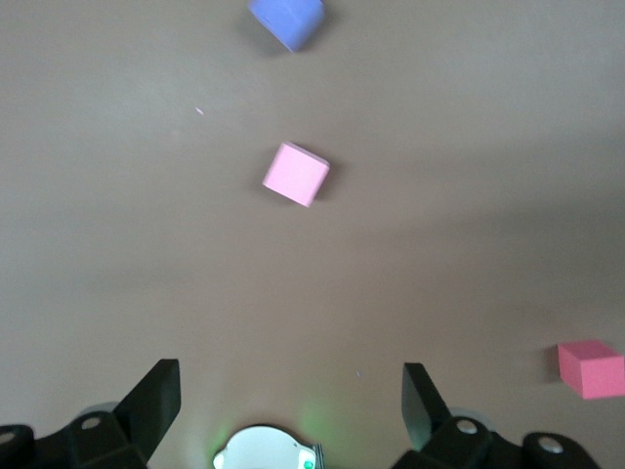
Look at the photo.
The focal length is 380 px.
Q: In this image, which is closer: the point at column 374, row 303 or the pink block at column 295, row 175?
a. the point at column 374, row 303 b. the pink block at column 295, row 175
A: b.
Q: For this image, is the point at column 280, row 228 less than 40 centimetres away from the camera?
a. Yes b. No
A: b.
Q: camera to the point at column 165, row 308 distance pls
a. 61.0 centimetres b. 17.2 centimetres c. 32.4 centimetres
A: a.
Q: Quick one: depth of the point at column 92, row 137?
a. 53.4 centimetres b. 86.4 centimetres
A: a.
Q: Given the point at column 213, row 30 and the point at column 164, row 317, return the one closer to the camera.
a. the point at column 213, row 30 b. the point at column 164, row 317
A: a.
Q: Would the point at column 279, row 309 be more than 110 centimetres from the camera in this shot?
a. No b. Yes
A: a.
